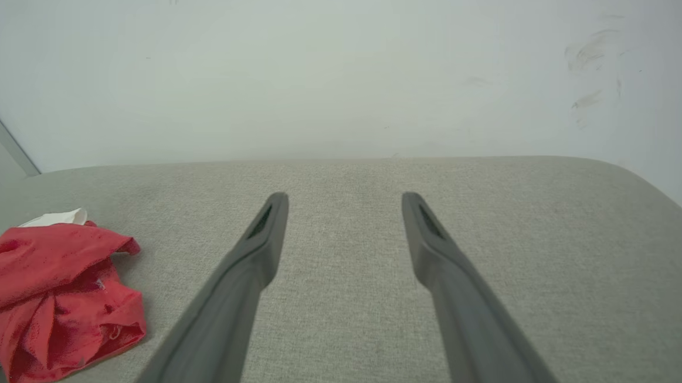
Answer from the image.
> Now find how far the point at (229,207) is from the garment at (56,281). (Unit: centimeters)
17.3
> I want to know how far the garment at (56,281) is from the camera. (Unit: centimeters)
22.6
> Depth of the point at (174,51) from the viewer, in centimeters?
55.8
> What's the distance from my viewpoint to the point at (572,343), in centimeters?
19.9
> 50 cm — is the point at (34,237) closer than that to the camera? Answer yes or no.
yes
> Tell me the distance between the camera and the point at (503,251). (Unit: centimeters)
26.9
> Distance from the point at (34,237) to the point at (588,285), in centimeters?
47.9
